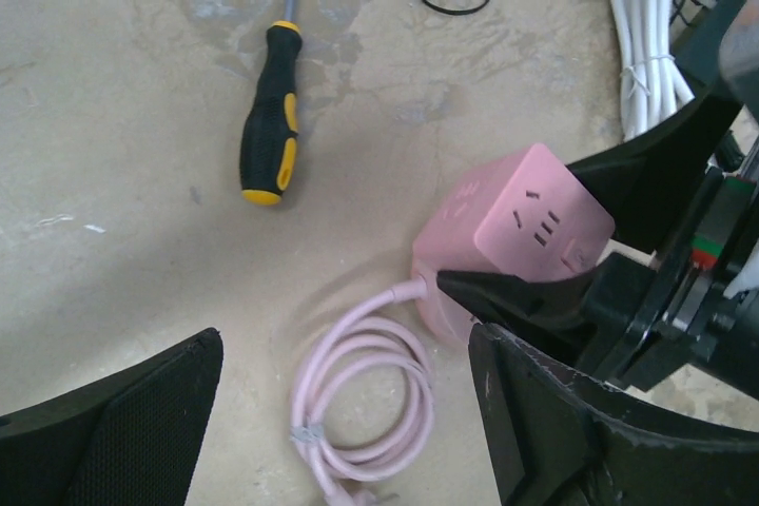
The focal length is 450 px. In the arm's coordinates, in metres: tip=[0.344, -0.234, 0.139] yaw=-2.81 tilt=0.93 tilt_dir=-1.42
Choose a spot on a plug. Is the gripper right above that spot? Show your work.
Plug: at (520, 224)
Going straight down, the gripper lands at: (311, 311)
Gap right in the picture ≈ 0.078 m
Gap up in the picture ≈ 0.041 m
Picture right, in the arm's axes = (cos(yaw), sin(yaw)) = (cos(-2.81), sin(-2.81)) = (-0.946, -0.326)
Picture up, in the arm's axes = (-sin(yaw), cos(yaw)) = (0.326, -0.946)
Move = gap right × picture right + gap up × picture up = 0.078 × (-0.946, -0.326) + 0.041 × (0.326, -0.946) = (-0.060, -0.064) m
Goal = tip + move = (0.344, -0.234) + (-0.060, -0.064) = (0.284, -0.298) m
Distance to move = √((-0.060)² + (-0.064)²) = 0.088 m
Lined up (within 0.02 m)? 0.088 ≥ 0.02, so no
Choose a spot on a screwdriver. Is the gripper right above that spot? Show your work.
Screwdriver: at (272, 125)
Going straight down, the gripper lands at: (311, 311)
Gap right in the picture ≈ -0.025 m
Gap up in the picture ≈ 0.097 m
Picture right, in the arm's axes = (cos(yaw), sin(yaw)) = (cos(-2.81), sin(-2.81)) = (-0.946, -0.326)
Picture up, in the arm's axes = (-sin(yaw), cos(yaw)) = (0.326, -0.946)
Move = gap right × picture right + gap up × picture up = -0.025 × (-0.946, -0.326) + 0.097 × (0.326, -0.946) = (0.055, -0.084) m
Goal = tip + move = (0.344, -0.234) + (0.055, -0.084) = (0.399, -0.318) m
Distance to move = √(0.055² + (-0.084)²) = 0.100 m
Lined up (within 0.02 m)? 0.100 ≥ 0.02, so no
